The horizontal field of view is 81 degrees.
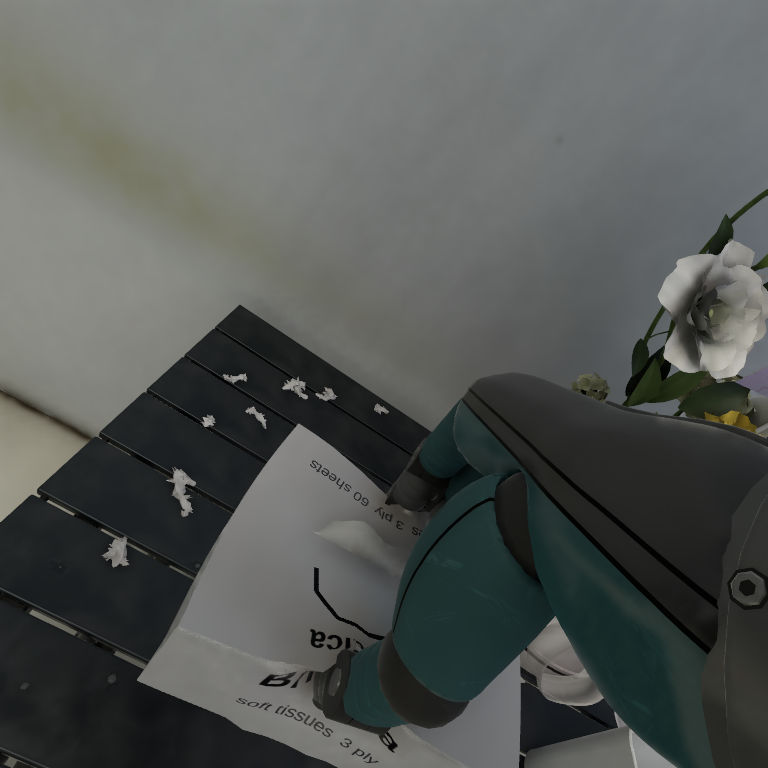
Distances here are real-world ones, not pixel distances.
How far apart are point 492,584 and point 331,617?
7.8 centimetres

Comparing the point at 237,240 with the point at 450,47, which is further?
the point at 237,240

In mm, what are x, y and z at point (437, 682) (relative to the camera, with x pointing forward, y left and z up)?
(91, -11, -61)

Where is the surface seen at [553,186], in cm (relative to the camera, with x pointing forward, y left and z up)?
(41.3, -15.6, 18.2)

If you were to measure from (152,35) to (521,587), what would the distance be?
528mm

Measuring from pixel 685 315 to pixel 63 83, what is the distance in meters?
0.582

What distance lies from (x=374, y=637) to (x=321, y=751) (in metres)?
0.053

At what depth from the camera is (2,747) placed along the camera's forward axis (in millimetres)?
218

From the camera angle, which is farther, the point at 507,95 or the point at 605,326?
the point at 605,326

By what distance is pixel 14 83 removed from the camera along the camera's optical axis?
1.473 feet

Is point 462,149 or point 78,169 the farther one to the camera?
point 78,169

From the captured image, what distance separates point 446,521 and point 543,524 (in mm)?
24

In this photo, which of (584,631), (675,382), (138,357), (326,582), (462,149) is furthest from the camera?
(138,357)

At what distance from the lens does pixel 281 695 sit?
0.145 metres

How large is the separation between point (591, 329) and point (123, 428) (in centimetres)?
46.2

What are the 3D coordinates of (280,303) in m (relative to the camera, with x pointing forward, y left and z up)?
(0.544, 0.126, 0.098)

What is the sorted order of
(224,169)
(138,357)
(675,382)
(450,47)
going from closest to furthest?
(675,382), (450,47), (224,169), (138,357)

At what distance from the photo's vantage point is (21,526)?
0.906 ft

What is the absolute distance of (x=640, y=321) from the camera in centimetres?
47.4

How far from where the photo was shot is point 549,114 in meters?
0.381

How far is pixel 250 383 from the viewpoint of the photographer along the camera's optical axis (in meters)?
0.449

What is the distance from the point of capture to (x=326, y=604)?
0.143 meters

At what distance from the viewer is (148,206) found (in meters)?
0.501
